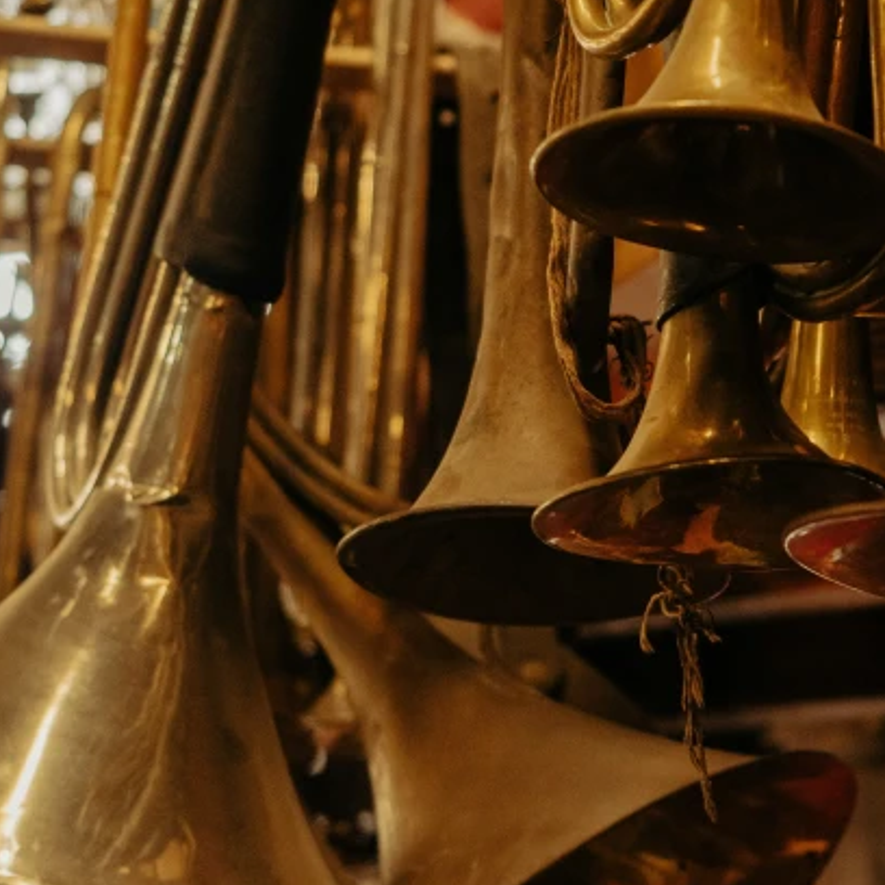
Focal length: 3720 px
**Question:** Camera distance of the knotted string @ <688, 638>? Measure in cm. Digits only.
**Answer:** 106.1

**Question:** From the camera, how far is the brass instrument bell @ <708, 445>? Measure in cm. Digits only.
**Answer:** 101.2

